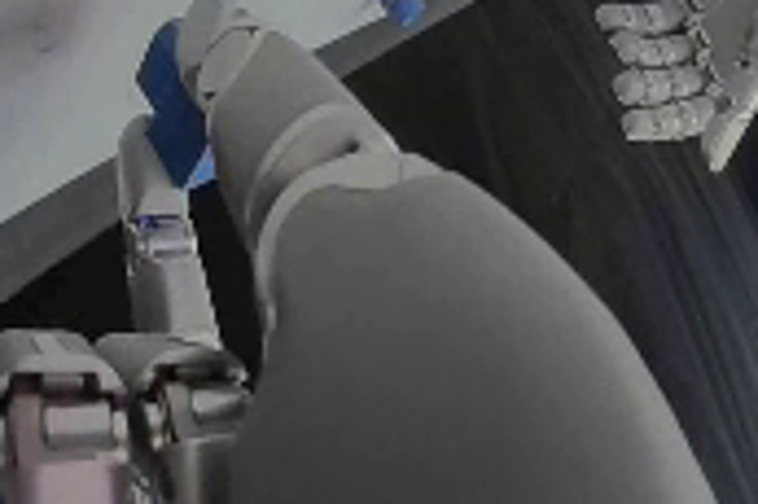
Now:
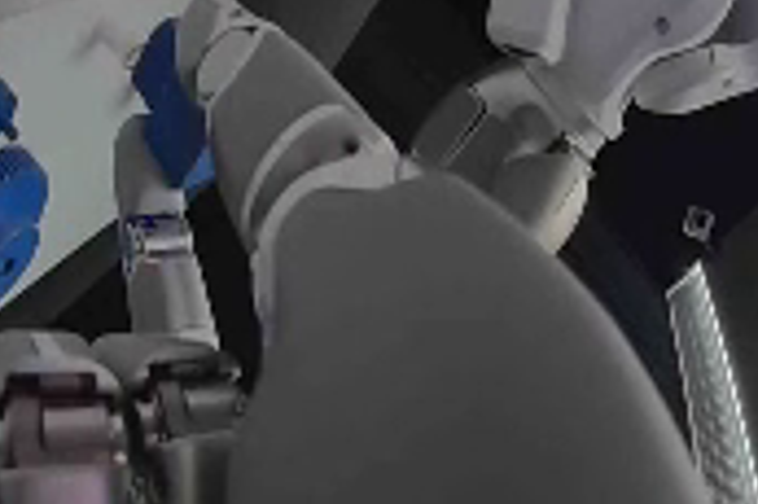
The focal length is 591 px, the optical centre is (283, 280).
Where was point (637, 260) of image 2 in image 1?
out of view
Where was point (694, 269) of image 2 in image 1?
out of view
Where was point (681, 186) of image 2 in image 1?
out of view
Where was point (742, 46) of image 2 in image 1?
out of view
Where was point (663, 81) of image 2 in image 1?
out of view
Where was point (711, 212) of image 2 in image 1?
out of view
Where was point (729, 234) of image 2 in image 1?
out of view
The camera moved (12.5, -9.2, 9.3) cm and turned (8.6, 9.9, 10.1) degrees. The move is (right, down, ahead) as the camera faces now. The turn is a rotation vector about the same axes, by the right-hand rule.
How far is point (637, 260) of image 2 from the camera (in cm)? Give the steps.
Same point in image 1: out of view, so can't triangulate
Depth by eye ≈ 289.5 cm
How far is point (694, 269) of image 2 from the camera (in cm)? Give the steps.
Same point in image 1: out of view, so can't triangulate
Depth by eye ≈ 281.2 cm
